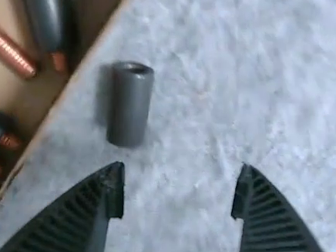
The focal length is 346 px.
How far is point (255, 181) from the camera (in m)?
0.116
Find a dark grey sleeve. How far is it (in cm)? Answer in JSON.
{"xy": [128, 102], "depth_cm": 15.2}
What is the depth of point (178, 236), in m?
0.191
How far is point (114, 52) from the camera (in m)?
0.153
